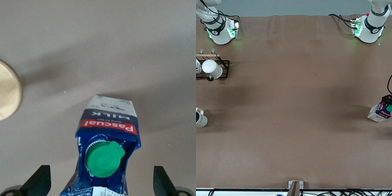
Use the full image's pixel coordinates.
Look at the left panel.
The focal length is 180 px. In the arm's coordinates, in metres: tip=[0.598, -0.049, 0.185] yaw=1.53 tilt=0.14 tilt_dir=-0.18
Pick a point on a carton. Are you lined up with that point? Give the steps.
Carton: pixel (105, 155)
Spot straight below the gripper: (101, 176)
Gap right in the image ~ 0.004 m
Gap up in the image ~ 0.024 m
Image right, in the arm's axes = (cos(yaw), sin(yaw)) = (cos(1.53), sin(1.53)) = (0.041, 0.999)
Image up, in the arm's axes = (-sin(yaw), cos(yaw)) = (-0.999, 0.041)
Move = gap right * image right + gap up * image up = 0.004 * (0.041, 0.999) + 0.024 * (-0.999, 0.041) = (-0.024, 0.005) m
Goal = tip + move = (0.598, -0.049) + (-0.024, 0.005) = (0.574, -0.044) m
Length of the move = sqrt((-0.024)**2 + 0.005**2) = 0.025 m
Lined up (within 0.02 m)? 0.025 >= 0.02, so no
